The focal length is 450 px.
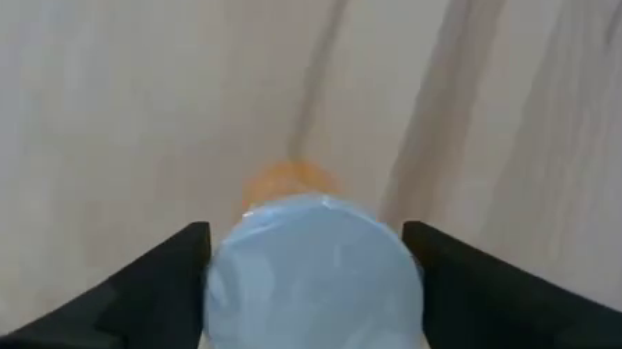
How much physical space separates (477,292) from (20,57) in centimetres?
18.9

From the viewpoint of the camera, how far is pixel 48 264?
0.619 feet

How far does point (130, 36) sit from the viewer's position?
0.585ft

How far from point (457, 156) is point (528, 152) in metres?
0.032

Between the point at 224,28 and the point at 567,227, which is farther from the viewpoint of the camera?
the point at 567,227

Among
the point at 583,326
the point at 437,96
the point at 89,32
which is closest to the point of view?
the point at 583,326

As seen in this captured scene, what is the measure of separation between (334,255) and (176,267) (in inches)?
1.20

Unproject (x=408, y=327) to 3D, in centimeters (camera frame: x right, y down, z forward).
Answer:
(1.9, 3.1, 9.3)

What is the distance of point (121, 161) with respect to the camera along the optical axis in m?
0.186

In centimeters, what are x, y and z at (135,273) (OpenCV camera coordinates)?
(-3.0, 1.7, 7.6)

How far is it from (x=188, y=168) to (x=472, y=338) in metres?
0.139

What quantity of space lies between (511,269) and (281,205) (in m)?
0.043

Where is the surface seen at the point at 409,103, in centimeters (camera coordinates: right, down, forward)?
(4.2, -3.0, 19.7)

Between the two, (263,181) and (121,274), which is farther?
(263,181)

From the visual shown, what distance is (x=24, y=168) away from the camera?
181 mm

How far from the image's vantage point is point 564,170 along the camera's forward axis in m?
0.210

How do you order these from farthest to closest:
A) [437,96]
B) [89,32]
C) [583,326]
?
[437,96]
[89,32]
[583,326]

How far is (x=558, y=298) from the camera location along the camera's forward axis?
0.235 feet

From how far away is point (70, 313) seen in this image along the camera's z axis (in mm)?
62

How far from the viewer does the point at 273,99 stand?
0.623ft

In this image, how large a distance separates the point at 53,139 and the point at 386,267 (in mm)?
156

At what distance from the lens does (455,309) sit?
3.36 inches

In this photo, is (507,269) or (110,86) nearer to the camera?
(507,269)
